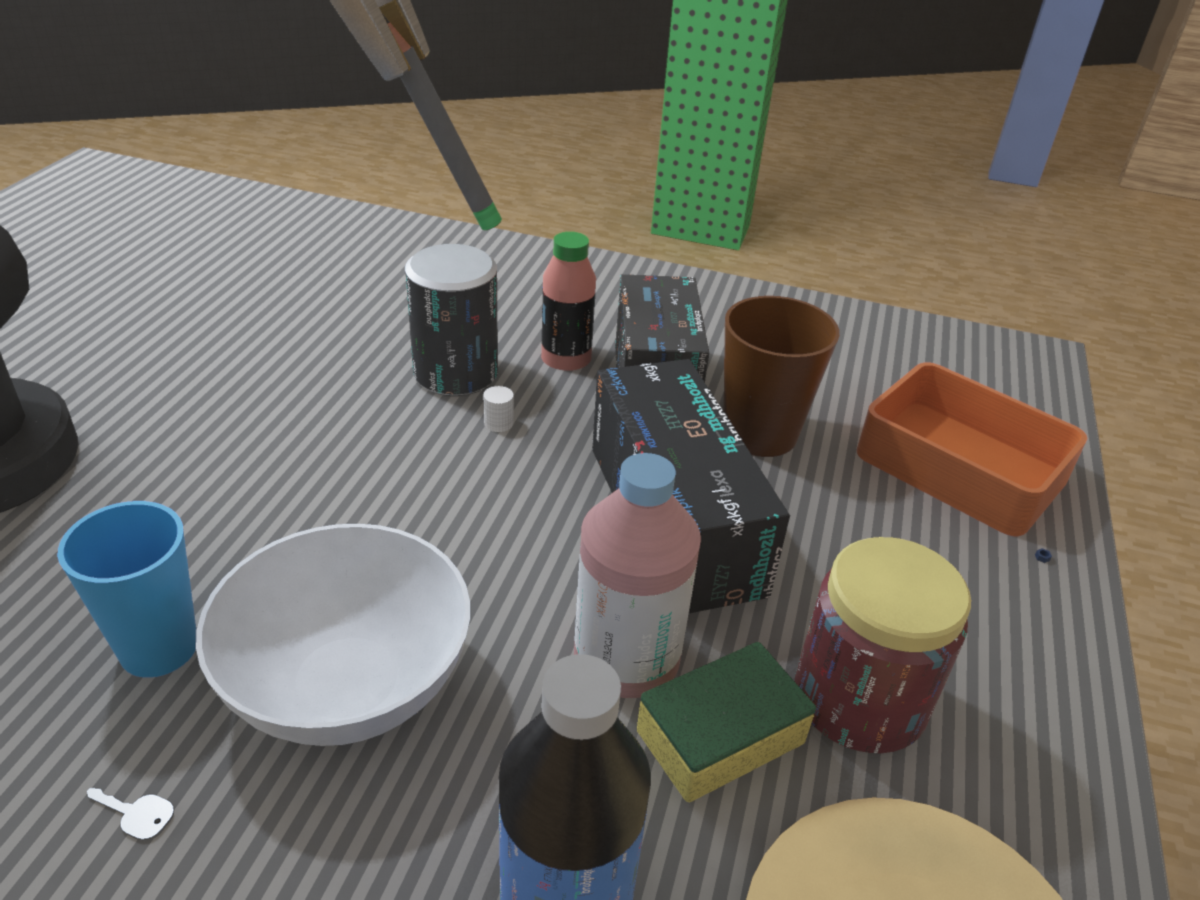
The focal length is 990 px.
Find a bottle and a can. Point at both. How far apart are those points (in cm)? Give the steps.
Bottle: pixel (573, 792), depth ≈ 38.3 cm
Can: pixel (453, 318), depth ≈ 79.1 cm
Difference in the image plane ≈ 26.2 cm
Depth difference = 79.1 - 38.3 = 40.8 cm
Straight-line distance = √(difference in the image plane² + depth difference²) = √(26.2² + 40.8²) = 48.5 cm
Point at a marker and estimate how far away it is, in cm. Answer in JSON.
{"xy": [447, 137], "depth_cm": 56.6}
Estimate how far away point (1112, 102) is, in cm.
373.2
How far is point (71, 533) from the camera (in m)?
0.563
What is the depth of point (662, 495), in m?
0.534
